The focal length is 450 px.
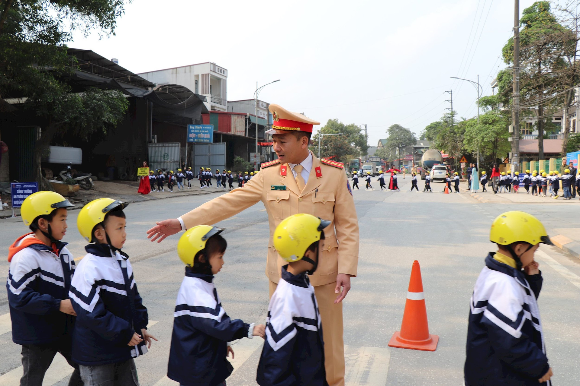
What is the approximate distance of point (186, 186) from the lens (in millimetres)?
32188

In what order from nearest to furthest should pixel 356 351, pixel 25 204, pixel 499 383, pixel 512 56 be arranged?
pixel 499 383 → pixel 25 204 → pixel 356 351 → pixel 512 56

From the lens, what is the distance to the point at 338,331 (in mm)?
2865

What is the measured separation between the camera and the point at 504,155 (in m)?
41.1

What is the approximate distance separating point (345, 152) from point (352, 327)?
74424mm

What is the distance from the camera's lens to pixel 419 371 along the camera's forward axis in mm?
3594

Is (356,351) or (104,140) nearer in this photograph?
(356,351)

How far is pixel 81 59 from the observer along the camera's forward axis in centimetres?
2447

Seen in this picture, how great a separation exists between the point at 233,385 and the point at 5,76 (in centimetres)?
1645

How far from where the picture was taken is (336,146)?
254 feet

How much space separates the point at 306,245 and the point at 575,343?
3.42 meters

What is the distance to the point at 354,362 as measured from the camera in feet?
12.4

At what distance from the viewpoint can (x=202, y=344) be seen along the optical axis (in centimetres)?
228

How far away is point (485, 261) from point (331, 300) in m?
0.97

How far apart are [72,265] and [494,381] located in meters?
2.49

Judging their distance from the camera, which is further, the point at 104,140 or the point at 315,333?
the point at 104,140

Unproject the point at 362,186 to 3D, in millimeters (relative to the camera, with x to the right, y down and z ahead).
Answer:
(5795, -496, 36094)

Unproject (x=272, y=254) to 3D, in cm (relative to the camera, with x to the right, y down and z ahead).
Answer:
(-11, 39, 289)

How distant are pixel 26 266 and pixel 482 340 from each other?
244 centimetres

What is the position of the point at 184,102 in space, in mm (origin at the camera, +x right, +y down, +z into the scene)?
(-7086, -6130, 30328)

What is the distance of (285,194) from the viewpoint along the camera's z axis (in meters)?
2.90

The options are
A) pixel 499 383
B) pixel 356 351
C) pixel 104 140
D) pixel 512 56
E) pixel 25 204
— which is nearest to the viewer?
pixel 499 383

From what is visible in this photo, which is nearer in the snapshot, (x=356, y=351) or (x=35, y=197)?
(x=35, y=197)
